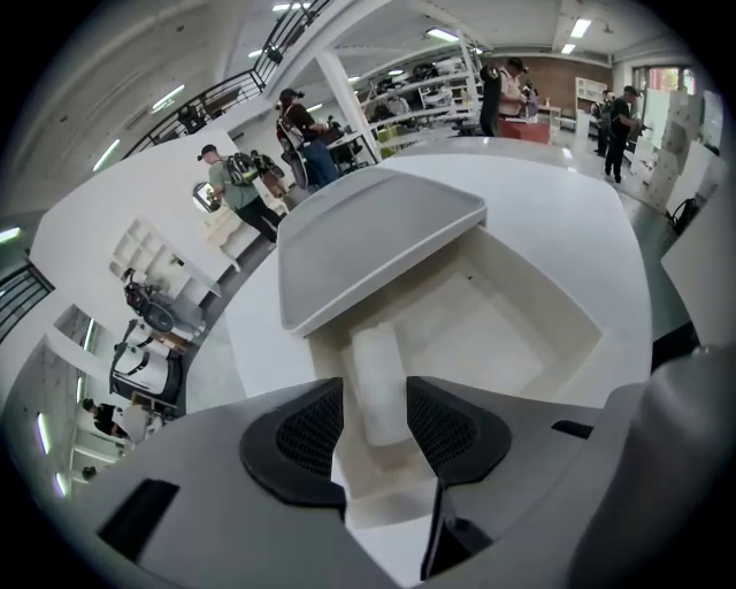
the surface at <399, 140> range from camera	2.26m
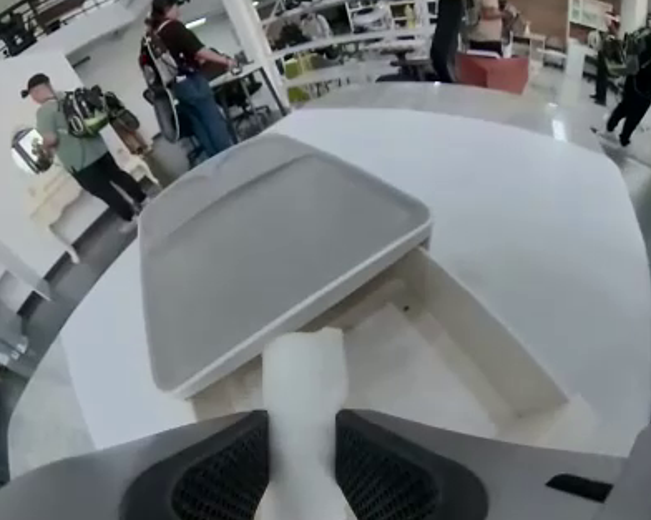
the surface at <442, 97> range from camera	0.46m
